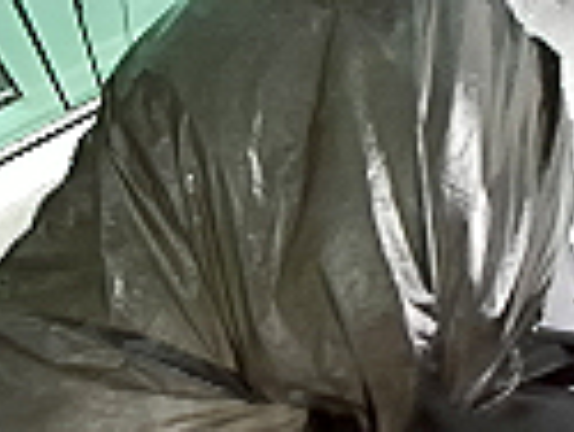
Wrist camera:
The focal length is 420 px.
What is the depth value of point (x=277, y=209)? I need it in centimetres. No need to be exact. Close to 13cm.
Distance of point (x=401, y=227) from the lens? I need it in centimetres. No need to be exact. About 13cm from the camera.
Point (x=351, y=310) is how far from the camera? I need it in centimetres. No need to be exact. That's 12cm.
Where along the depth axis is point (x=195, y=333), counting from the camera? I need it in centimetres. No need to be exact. It's about 14cm away.
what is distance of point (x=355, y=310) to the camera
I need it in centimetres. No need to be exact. Roughly 12cm.
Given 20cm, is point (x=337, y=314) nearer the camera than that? Yes.
